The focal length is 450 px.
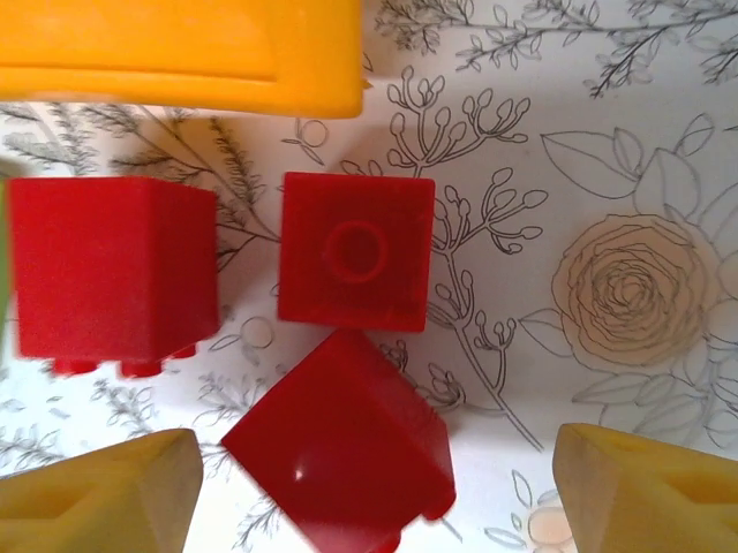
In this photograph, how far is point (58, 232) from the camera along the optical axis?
91 mm

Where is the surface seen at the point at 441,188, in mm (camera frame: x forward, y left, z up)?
(114, -17, 22)

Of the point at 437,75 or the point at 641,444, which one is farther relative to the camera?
the point at 437,75

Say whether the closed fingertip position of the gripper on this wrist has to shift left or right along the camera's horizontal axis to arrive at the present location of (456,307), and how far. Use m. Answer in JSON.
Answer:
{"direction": "right", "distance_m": 0.020}

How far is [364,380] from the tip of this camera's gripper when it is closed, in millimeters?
14

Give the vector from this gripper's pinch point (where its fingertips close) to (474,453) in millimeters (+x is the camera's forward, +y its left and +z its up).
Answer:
(26, -26, -11)

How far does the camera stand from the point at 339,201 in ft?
0.309

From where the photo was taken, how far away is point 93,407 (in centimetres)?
12.9

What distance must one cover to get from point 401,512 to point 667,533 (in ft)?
0.156

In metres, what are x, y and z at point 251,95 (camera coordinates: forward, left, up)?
(0.085, 0.023, 0.035)

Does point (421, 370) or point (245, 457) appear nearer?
point (245, 457)

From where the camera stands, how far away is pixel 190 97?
0.088 meters

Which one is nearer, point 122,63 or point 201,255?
point 122,63

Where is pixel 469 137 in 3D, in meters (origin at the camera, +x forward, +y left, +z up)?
(0.112, -0.024, 0.035)

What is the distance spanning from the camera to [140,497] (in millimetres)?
71

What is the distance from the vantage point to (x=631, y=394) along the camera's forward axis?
0.113 metres

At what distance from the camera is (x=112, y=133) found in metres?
0.121

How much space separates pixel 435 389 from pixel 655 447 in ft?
0.173

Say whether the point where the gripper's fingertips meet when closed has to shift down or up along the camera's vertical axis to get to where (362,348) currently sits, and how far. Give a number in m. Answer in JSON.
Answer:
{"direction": "up", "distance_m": 0.018}

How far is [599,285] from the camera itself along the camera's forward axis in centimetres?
11.2

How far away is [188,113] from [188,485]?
9.1 centimetres

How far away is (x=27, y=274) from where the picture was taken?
0.305 feet

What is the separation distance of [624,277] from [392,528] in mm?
80

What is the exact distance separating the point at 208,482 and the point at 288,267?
74 mm

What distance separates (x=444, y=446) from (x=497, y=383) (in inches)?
0.93
